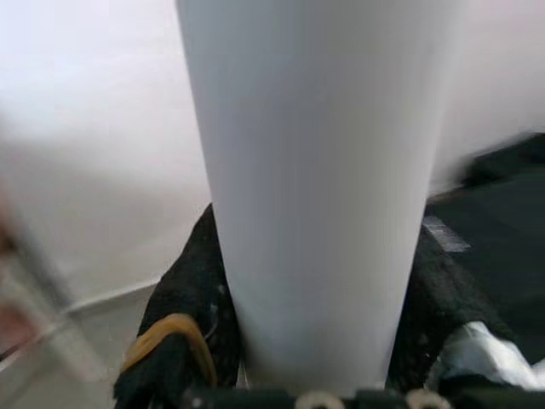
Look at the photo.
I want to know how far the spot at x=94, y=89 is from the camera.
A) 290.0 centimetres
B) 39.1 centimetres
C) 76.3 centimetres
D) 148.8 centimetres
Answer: C)
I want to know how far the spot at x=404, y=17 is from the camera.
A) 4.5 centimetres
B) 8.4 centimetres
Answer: A)
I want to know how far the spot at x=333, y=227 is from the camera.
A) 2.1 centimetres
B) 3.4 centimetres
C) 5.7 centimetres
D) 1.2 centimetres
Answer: C)
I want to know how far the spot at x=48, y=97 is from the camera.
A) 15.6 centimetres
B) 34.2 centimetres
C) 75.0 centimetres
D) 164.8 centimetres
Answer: C)
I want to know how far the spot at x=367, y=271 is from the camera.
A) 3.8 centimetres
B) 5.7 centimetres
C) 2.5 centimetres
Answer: B)
